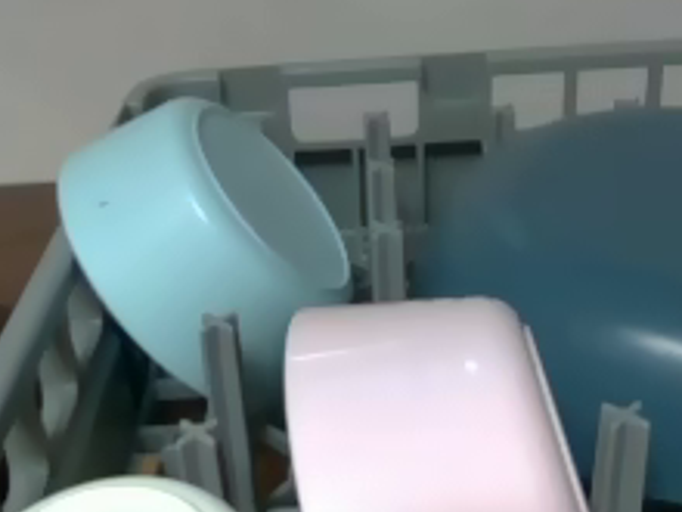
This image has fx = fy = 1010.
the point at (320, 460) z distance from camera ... 0.184m
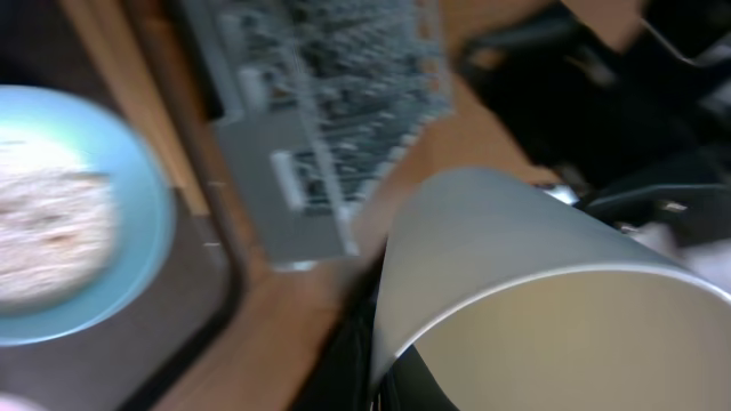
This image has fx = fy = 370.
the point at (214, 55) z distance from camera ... 0.286m
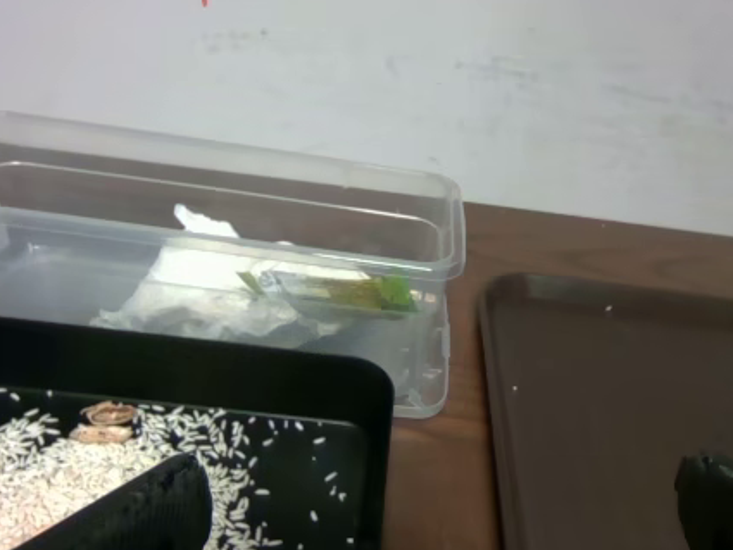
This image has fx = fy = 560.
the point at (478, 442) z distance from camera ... 0.314m
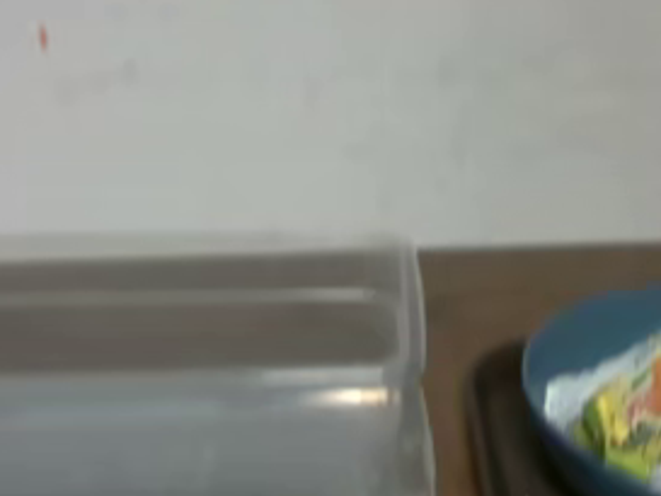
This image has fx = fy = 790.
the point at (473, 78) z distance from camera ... 0.583m
